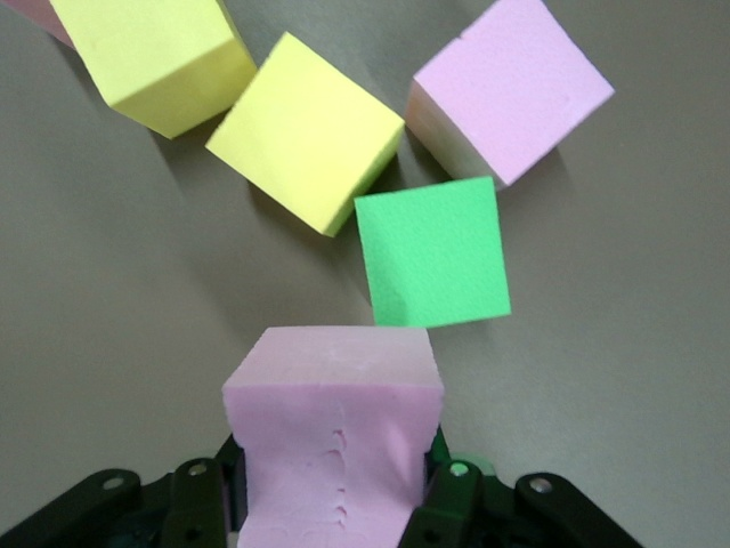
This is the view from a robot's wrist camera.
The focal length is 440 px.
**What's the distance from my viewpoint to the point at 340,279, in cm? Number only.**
25.2

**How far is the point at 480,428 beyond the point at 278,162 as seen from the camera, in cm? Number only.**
7.4

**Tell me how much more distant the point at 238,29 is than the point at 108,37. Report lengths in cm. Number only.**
5.7

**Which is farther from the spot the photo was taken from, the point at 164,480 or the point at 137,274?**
point at 137,274

